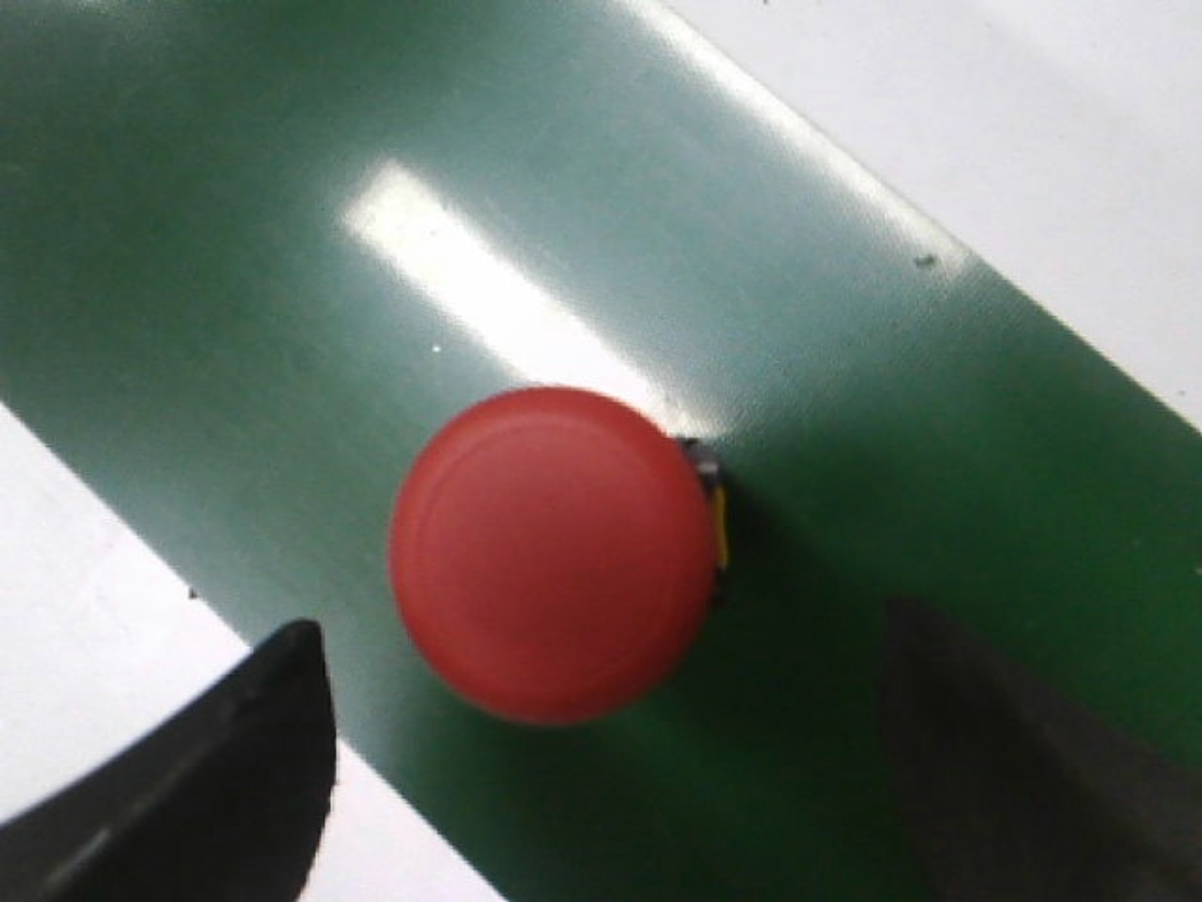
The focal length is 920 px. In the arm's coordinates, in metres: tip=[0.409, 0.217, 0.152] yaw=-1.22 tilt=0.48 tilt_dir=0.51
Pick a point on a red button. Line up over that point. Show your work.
Red button: at (553, 545)
Going straight down, the gripper lands at: (618, 683)
Error right in the picture ≈ -0.004 m
Error up in the picture ≈ 0.018 m
Picture right, in the arm's axes = (cos(yaw), sin(yaw)) = (cos(-1.22), sin(-1.22)) = (0.344, -0.939)
Picture up, in the arm's axes = (-sin(yaw), cos(yaw)) = (0.939, 0.344)
Move = error right · picture right + error up · picture up = -0.004 · (0.344, -0.939) + 0.018 · (0.939, 0.344) = (0.016, 0.010) m
New position = tip + move = (0.409, 0.217) + (0.016, 0.010) = (0.425, 0.227) m
Length of the move = √(0.016² + 0.010²) = 0.019 m
Lined up before moving (within 0.02 m)? 0.019 < 0.02, so yes
